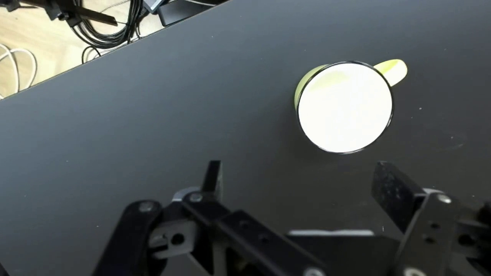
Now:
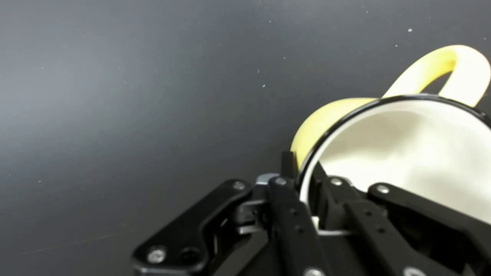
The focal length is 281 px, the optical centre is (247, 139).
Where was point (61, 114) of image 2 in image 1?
[194, 160]
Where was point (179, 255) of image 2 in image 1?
on the gripper
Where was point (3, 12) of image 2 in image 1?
[152, 96]
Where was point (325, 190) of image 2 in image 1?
on the gripper
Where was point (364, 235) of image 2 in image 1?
on the gripper
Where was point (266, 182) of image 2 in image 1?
on the gripper
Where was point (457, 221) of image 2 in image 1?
on the gripper
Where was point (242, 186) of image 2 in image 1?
on the gripper
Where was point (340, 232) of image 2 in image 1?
on the gripper
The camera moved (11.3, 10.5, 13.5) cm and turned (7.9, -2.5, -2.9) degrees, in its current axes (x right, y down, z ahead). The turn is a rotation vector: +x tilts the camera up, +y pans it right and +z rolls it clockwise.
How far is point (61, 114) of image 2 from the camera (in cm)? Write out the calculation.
In image 1: (194, 160)
Lens distortion: small
Without the rotation = (194, 160) rotated by (-7.9, 2.5, 2.9) degrees = (204, 197)
Parallax in x = 204 - 61 = 143 px
Pixels from centre = 204 - 247 = -43 px
Depth = (focal length · move right - pixels from centre · move ahead) / parallax = (281 · 11.3 - (-43) · 13.5) / 143 = (3175.3 - (-580.5)) / 143 = 3755.8 / 143 = 26.3 cm
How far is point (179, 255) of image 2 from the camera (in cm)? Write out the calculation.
In image 1: it moves with the camera, so can't triangulate
Depth ≈ 8.4 cm
